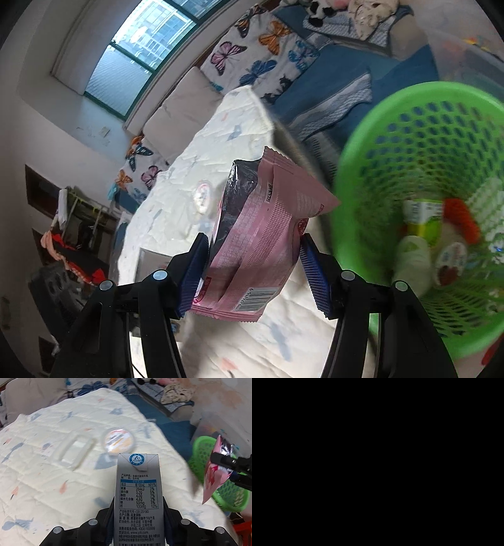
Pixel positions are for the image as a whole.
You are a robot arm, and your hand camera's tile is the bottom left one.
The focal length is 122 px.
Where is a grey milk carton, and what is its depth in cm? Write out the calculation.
Location: (138, 504)
Endpoints: (113, 511), (163, 511)
Span in the image = 163 - 113 = 50 px
Physical span ≈ 4.1 cm
Distance from the camera = focal length * physical span / span in the image = 122 * 4.1 / 50 = 10.0 cm
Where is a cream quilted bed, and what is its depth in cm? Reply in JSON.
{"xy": [39, 482], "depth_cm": 17.6}
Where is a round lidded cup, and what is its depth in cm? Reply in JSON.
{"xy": [118, 440], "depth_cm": 23.3}
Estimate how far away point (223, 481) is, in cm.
13.7
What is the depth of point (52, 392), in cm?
61.8
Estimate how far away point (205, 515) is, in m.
0.203
